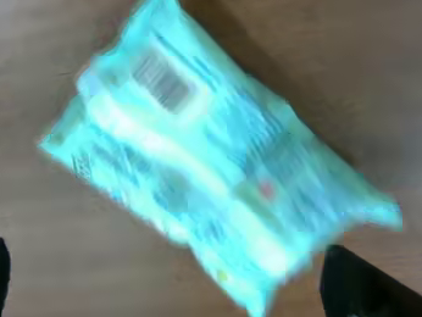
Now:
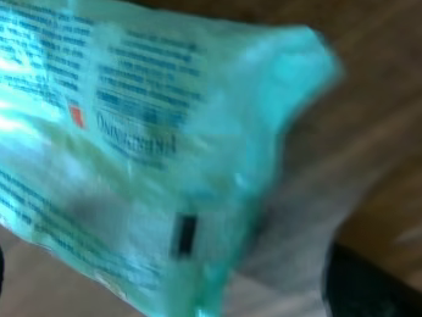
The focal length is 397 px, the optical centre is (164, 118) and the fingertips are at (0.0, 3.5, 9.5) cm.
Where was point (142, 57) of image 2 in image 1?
[330, 186]
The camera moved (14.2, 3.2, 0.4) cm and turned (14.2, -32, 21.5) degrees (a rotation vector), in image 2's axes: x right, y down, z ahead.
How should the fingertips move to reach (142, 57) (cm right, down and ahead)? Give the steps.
Match in image 1: (330, 186)
Lens distortion: small
Corrected for the turn = (330, 186) rotated by (-14.2, 32, -21.5) degrees = (813, 195)
Parallax in x = 813 - 142 = 671 px
Pixels from centre = 813 - 164 = 649 px
Depth = (focal length * move right - pixels from centre * move ahead) / parallax = (397 * 14.2 - 649 * 0.4) / 671 = (5637.4 - 259.6) / 671 = 5377.8 / 671 = 8.0 cm
Right of the camera = (x - centre x) * depth / focal length = (142 - 164) * 8.0 / 397 = -0.4 cm
Down from the camera = (y - centre y) * depth / focal length = (57 - 118) * 8.0 / 397 = -1.2 cm
Offset = (right, down, depth) - fingertips = (-0.4, -1.2, 8.0) - (0.0, 3.5, 9.5) = (-0.4, -4.7, -1.5) cm
Would the fingertips close on that exact spot? no
